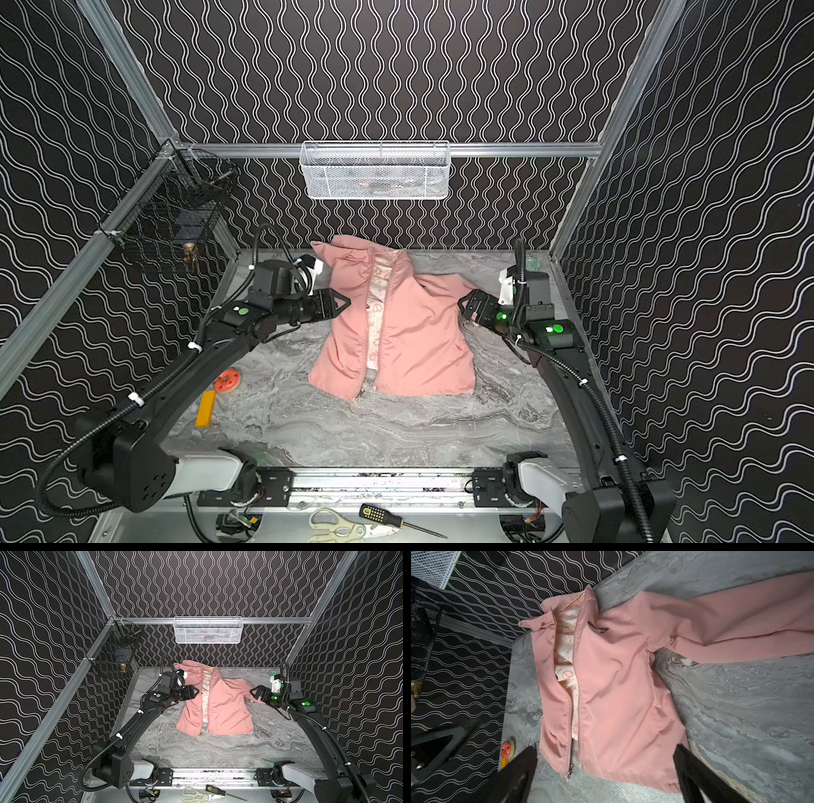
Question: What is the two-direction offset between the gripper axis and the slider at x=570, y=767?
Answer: left 9.8 cm, down 32.6 cm

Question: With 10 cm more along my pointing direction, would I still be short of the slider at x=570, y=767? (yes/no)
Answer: yes

